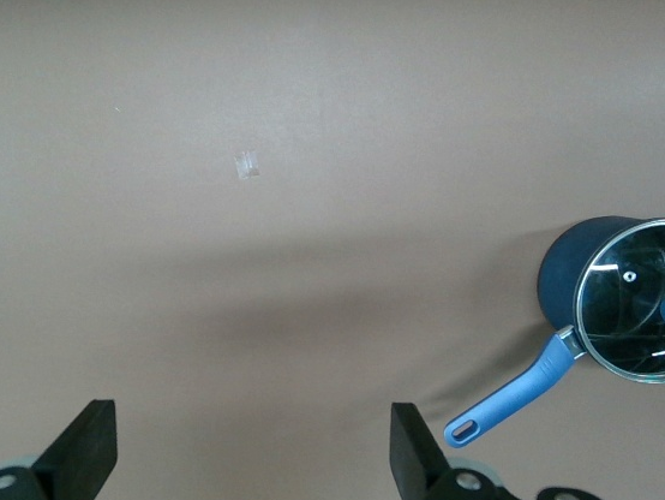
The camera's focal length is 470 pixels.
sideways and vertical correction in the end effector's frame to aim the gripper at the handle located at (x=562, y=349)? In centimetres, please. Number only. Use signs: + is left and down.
[-29.9, 8.4]

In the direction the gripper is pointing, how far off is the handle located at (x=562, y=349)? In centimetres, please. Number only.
31.1

